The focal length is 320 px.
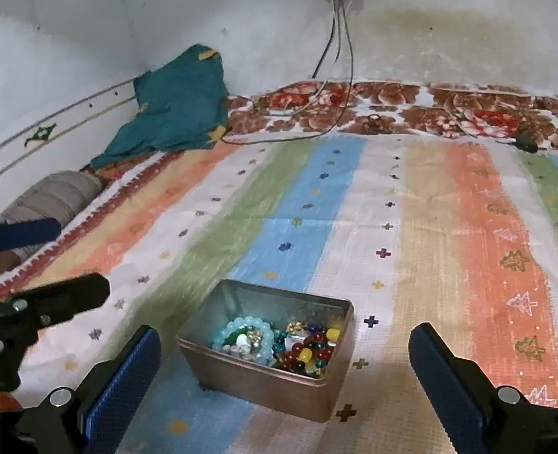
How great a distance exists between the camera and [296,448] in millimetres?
221

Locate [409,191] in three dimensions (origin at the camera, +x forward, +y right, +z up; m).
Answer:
(0.544, 0.232, 0.066)

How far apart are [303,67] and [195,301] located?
98.1cm

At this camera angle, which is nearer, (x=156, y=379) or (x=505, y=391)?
(x=505, y=391)

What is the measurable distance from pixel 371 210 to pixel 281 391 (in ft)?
1.14

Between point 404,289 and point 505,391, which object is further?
point 404,289

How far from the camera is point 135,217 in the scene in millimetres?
638

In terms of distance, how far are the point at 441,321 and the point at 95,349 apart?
0.42m

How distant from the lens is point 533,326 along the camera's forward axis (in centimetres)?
26.9

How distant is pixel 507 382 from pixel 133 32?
171.2 centimetres

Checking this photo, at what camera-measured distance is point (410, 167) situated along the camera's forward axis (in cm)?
62.3

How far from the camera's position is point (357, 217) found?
501mm

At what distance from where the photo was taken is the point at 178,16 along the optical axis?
111.3cm

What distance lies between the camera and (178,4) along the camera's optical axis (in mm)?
1082

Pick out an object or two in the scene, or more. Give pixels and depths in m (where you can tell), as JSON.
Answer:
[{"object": "striped cloth", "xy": [475, 242], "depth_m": 0.399}, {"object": "teal garment", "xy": [181, 110], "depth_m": 1.016}, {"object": "pale blue bead bracelet", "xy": [236, 324]}, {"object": "open silver metal tin", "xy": [270, 386], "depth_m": 0.239}]

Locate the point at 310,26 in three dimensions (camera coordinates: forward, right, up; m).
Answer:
(0.979, 0.103, 0.709)

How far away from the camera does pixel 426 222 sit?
0.46 m

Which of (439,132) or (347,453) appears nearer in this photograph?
(347,453)
